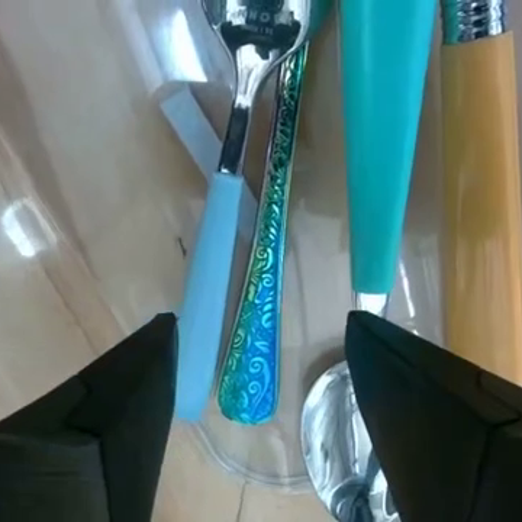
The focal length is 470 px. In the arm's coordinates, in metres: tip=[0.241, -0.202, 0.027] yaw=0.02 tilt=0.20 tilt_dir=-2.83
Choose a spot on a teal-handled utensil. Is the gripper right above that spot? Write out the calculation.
Teal-handled utensil: at (248, 389)
Where the gripper would land: (283, 284)
Error right in the image ≈ -0.009 m
Error up in the image ≈ -0.036 m
Image right, in the arm's axes = (cos(yaw), sin(yaw)) = (cos(0.02), sin(0.02)) = (1.000, 0.020)
Image up, in the arm's axes = (-sin(yaw), cos(yaw)) = (-0.020, 1.000)
Move = error right * image right + error up * image up = -0.009 * (1.000, 0.020) + (-0.036) * (-0.020, 1.000) = (-0.008, -0.036) m
Target = tip + move = (0.241, -0.202) + (-0.008, -0.036) = (0.233, -0.238) m
Length of the move = sqrt((-0.008)^2 + (-0.036)^2) = 0.037 m
Lined up (within 0.02 m)? 0.037 >= 0.02, so no
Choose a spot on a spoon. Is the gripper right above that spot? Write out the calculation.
Spoon: at (261, 26)
Where the gripper would land: (283, 284)
Error right in the image ≈ -0.007 m
Error up in the image ≈ 0.066 m
Image right, in the arm's axes = (cos(yaw), sin(yaw)) = (cos(0.02), sin(0.02)) = (1.000, 0.020)
Image up, in the arm's axes = (-sin(yaw), cos(yaw)) = (-0.020, 1.000)
Move = error right * image right + error up * image up = -0.007 * (1.000, 0.020) + 0.066 * (-0.020, 1.000) = (-0.008, 0.066) m
Target = tip + move = (0.241, -0.202) + (-0.008, 0.066) = (0.233, -0.136) m
Length of the move = sqrt((-0.008)^2 + 0.066^2) = 0.066 m
Lined up (within 0.02 m)? 0.066 >= 0.02, so no
